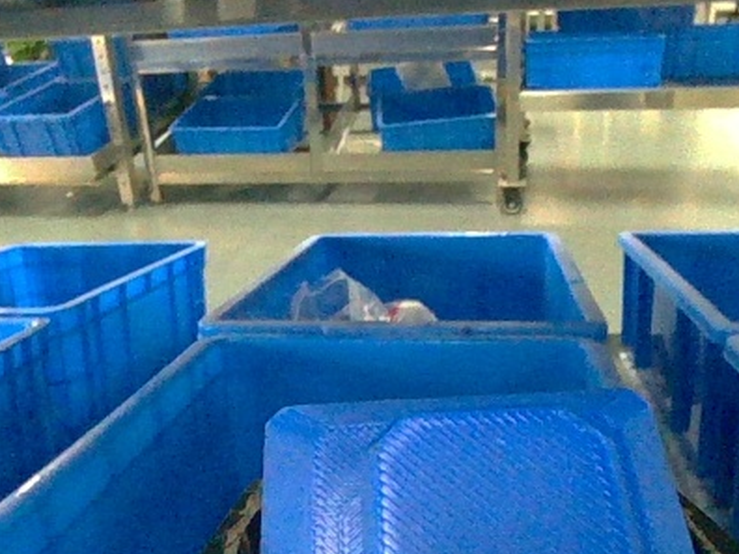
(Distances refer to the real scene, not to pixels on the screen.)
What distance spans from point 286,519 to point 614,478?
0.032m

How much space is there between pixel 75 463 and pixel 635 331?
0.706 metres

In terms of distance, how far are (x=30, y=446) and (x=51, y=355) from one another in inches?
3.61

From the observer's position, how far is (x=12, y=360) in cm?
63.1

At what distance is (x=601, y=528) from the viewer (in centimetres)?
6.7

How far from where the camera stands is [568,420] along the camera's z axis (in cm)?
7.3

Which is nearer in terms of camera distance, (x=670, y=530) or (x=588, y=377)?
(x=670, y=530)

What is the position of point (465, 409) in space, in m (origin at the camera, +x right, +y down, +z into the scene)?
(0.010, 0.013, 0.074)

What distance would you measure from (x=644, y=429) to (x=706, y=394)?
0.608 m

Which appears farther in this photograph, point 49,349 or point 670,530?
point 49,349

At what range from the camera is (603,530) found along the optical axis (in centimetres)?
6.7

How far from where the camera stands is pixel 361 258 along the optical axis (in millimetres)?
1051

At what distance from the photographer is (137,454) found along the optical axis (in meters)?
0.467

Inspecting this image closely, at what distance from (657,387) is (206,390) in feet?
1.678

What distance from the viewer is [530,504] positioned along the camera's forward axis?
67mm

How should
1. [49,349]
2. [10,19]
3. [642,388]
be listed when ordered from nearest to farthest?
1. [49,349]
2. [642,388]
3. [10,19]

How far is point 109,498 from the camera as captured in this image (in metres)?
0.428

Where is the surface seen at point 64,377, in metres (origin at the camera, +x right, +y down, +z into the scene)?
(-0.298, 0.099, 0.732)

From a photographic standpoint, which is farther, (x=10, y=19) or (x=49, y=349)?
(x=10, y=19)

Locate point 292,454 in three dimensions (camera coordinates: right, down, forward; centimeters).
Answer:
(-0.8, 1.8, 7.5)

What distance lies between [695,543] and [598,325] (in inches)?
21.73

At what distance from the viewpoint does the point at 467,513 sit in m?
0.066

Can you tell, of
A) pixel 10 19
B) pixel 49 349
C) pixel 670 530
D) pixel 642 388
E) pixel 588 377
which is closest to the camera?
pixel 670 530
